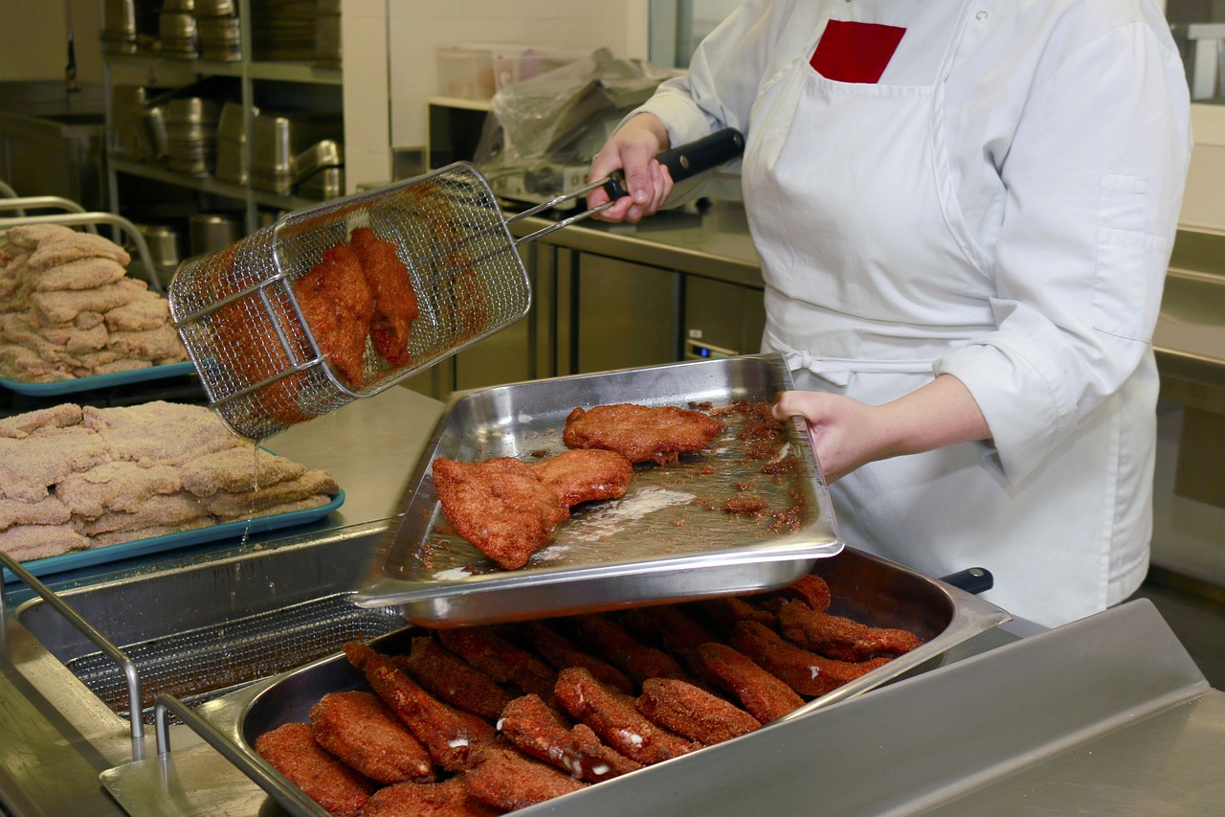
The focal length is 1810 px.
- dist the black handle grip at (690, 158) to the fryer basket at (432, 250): 0.32 metres
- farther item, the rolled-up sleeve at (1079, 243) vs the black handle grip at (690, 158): the black handle grip
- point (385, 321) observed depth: 1.72 metres
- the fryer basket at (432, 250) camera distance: 1.83 metres
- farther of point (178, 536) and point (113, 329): point (113, 329)
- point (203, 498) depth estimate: 1.82 metres
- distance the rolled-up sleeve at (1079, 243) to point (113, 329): 1.26 metres
